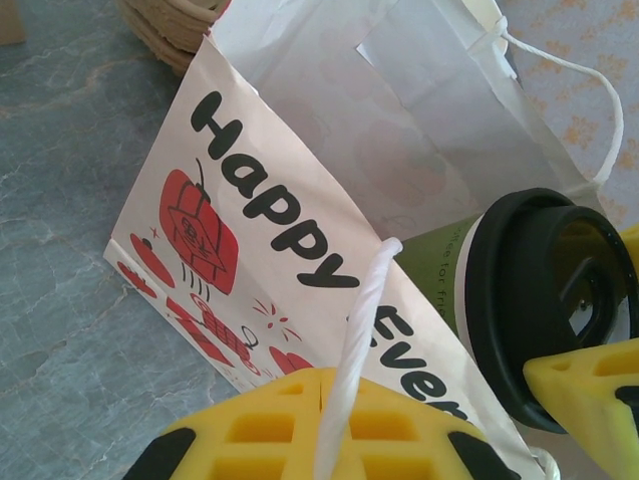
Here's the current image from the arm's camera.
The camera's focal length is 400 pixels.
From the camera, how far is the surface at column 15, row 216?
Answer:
~28.5 centimeters.
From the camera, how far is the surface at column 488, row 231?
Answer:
~13.5 centimeters.
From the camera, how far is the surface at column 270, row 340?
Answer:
~17.8 centimeters.
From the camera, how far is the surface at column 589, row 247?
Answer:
~14.1 centimeters.
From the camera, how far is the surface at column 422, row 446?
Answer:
~5.9 centimeters.
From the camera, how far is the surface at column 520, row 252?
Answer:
~12.8 centimeters.
